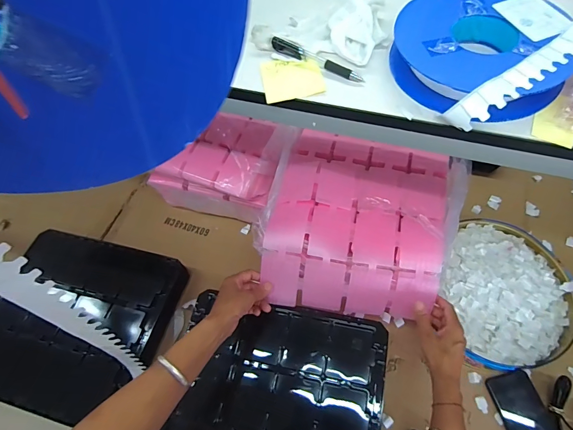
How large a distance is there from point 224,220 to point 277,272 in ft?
1.31

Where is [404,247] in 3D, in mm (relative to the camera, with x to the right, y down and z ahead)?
(212, 59, 602)

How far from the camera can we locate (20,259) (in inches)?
10.78

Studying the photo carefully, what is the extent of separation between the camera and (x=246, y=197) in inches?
28.52

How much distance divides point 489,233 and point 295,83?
56.7 centimetres

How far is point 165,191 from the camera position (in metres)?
0.87

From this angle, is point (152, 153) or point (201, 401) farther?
point (201, 401)

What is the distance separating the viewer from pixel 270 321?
0.78 m

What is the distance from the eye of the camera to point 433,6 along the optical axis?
0.43 m

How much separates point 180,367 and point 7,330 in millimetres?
494

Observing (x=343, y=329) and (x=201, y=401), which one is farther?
(x=201, y=401)

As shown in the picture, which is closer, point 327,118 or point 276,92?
point 276,92

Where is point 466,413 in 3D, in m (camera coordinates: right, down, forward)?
(0.337, 0.371, 0.617)

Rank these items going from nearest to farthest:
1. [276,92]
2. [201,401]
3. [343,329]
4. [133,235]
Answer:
[276,92], [343,329], [201,401], [133,235]

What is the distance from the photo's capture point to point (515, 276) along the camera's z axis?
0.67 meters

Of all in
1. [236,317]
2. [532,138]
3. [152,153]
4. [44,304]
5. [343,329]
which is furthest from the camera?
[343,329]

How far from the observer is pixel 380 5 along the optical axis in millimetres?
482

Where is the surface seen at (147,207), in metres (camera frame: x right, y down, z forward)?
(-0.365, -0.020, 0.935)

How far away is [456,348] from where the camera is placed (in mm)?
520

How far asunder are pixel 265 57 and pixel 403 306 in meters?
0.46

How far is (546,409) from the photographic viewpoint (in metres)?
0.59

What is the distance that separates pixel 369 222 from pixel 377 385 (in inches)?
11.35

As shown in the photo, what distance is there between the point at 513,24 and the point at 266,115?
0.53 meters
